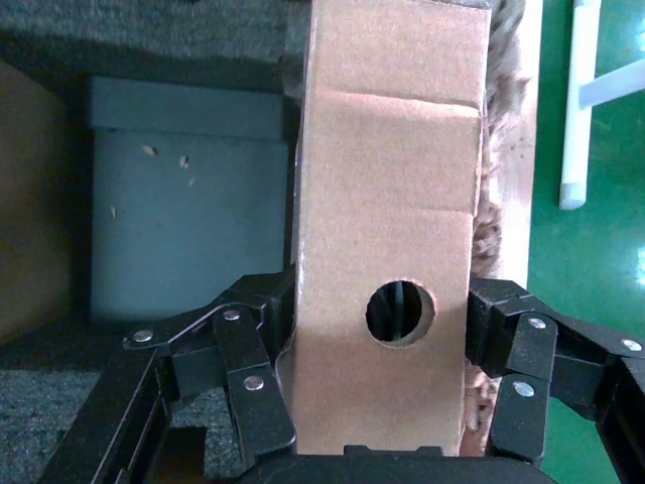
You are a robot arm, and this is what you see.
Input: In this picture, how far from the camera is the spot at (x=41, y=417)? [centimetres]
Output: 29.0 centimetres
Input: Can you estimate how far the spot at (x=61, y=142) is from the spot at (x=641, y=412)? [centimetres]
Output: 43.7 centimetres
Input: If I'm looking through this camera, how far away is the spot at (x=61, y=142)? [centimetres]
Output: 39.0 centimetres
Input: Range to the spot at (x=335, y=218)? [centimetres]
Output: 12.5 centimetres
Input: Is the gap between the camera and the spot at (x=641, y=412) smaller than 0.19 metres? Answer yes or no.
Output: yes
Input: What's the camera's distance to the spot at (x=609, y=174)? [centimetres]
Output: 107.6 centimetres
